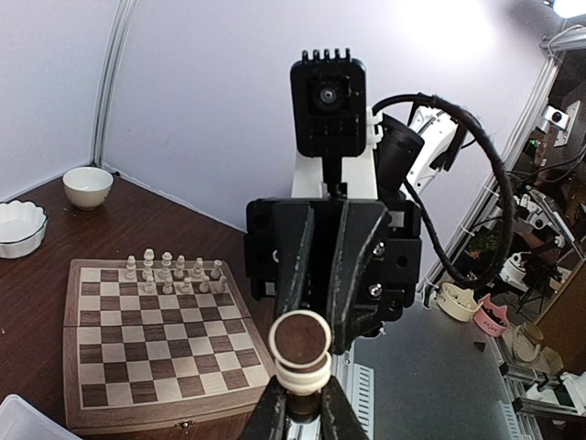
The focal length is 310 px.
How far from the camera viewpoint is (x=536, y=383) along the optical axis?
0.551 meters

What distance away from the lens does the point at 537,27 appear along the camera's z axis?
0.467 m

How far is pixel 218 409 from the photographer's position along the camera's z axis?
0.321 meters

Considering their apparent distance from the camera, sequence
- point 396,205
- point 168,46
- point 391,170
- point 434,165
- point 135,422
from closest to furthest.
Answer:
point 396,205
point 391,170
point 135,422
point 434,165
point 168,46

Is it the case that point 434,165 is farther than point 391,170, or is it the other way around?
point 434,165

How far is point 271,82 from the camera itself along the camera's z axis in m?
0.645

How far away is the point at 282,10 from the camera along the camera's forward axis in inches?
22.45

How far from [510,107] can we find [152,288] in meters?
0.821

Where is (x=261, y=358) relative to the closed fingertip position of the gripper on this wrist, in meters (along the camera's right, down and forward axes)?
(-0.059, 0.133, 0.320)

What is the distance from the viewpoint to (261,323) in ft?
1.662

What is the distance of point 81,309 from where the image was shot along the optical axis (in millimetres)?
347

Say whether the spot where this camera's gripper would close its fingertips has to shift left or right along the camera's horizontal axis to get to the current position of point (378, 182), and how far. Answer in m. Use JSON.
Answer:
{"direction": "right", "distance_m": 0.058}

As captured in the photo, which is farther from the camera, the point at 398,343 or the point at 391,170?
the point at 398,343

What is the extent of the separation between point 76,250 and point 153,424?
13.92 inches

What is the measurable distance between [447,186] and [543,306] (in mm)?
2507

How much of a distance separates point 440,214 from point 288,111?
43.2 cm

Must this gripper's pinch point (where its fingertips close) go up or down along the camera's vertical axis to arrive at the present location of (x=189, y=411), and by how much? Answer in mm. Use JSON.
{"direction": "down", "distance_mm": 162}

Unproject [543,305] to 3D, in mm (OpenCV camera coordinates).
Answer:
(2198, 695, 2148)

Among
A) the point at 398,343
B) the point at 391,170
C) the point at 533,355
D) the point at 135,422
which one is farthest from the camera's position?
the point at 533,355

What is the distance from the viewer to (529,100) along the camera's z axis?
0.543 m

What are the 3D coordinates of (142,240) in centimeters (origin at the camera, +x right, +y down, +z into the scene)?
(-31.9, 2.3, 56.1)

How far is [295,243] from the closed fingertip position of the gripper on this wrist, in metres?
0.059

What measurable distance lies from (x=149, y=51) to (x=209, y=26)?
0.181m

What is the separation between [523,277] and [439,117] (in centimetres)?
108.0

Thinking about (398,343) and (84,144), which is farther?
(84,144)

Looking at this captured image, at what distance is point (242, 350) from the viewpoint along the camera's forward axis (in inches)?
16.28

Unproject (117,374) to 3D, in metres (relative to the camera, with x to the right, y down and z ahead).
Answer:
(-0.223, 0.176, 0.299)
